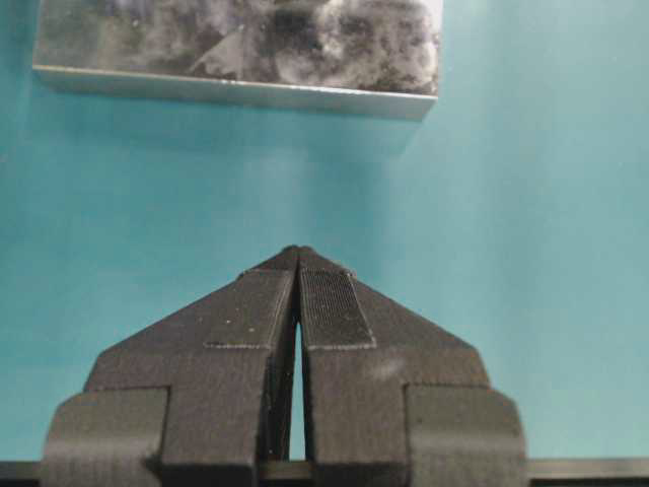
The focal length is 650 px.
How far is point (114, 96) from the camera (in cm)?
24.7
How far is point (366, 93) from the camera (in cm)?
23.0
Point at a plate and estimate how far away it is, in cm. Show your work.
Position in the image: (233, 50)
Opposite edges: (32, 60), (438, 60)
Span in pixels = 438 − 32 = 406 px
Real span ≈ 14.4 cm
Depth = focal length × real span / span in pixels = 650 × 14.4 / 406 = 23.1 cm
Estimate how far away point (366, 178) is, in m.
0.247
